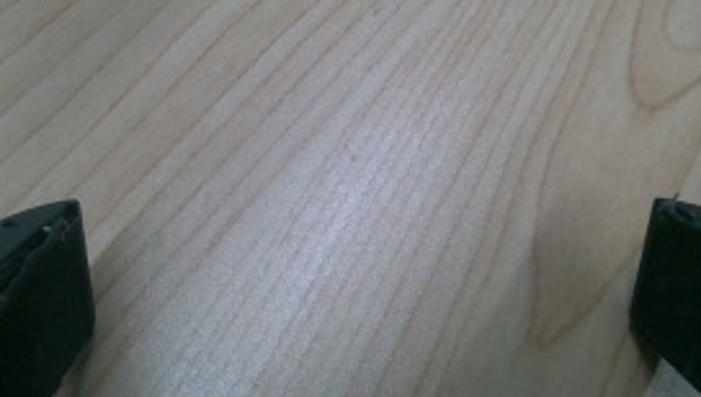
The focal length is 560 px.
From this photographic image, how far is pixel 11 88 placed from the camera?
0.365 feet

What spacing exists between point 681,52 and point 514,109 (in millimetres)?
42

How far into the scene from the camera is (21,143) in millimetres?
106

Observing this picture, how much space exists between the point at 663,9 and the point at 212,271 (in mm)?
116

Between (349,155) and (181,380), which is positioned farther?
(349,155)

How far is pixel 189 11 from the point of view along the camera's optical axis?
12.3 centimetres

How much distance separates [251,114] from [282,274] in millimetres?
34

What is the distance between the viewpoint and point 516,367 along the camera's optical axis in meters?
0.10

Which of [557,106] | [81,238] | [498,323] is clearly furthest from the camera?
[557,106]

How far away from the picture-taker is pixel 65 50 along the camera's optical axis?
116mm

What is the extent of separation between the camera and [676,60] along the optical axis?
4.96 inches

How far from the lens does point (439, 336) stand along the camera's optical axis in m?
0.10

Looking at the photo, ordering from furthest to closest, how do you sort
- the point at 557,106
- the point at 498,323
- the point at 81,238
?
the point at 557,106 > the point at 498,323 > the point at 81,238

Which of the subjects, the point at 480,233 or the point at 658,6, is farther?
the point at 658,6

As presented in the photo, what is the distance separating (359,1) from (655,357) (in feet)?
0.30

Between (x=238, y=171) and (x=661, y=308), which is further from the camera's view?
(x=238, y=171)

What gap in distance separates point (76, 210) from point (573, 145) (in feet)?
0.30

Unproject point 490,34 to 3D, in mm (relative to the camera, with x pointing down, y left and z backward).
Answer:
(-36, -31, -126)

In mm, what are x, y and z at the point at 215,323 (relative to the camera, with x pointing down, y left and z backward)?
(21, 23, -94)

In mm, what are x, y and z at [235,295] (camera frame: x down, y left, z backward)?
(17, 20, -96)

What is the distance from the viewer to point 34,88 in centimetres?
11.2

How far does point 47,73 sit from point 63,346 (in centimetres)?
6.7

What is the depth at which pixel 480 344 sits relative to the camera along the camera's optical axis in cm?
9.6
